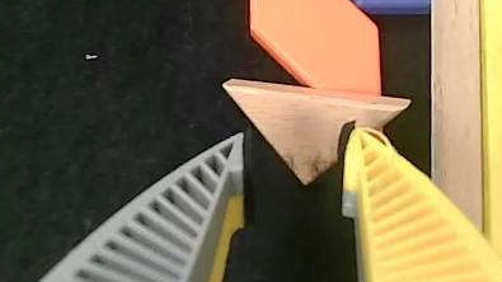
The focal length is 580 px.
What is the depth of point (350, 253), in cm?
14.9
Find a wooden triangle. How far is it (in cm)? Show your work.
Pixel: (314, 113)
Edges: (305, 184), (317, 88)
Apparent size = √((317 - 305)² + (184 - 88)²) = 97 px
Real size ≈ 2.5 cm
Depth = focal length · real size / apparent size = 580 · 2.5 / 97 = 14.9 cm
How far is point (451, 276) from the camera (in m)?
0.09
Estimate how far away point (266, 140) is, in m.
0.15
